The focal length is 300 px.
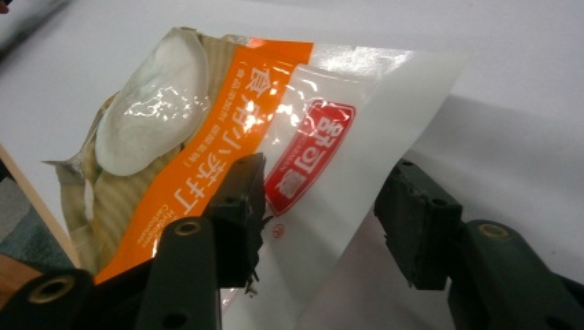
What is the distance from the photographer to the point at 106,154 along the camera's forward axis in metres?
0.17

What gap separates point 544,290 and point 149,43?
0.973 ft

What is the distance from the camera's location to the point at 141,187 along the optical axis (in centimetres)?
15.5

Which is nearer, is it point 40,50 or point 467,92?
point 467,92

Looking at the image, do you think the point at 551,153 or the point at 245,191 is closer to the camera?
the point at 245,191

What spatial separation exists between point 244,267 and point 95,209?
13.8cm

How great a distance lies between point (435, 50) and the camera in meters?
0.15

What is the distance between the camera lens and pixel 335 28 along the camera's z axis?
18.2 centimetres

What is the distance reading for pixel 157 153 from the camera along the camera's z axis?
0.16 metres

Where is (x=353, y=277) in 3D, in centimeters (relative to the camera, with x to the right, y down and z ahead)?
(2.5, 4.6, 12.2)

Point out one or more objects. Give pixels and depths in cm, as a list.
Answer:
- bag [208,131]: 14.9 cm

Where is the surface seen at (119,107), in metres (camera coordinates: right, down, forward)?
(-0.101, -0.033, 0.175)

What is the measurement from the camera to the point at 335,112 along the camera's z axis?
122 mm

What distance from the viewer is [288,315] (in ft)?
0.38

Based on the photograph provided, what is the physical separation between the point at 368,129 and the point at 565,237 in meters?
0.08

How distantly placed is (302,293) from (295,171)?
47 millimetres

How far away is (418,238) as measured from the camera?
7.4 centimetres

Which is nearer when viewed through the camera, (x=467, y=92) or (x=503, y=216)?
(x=503, y=216)
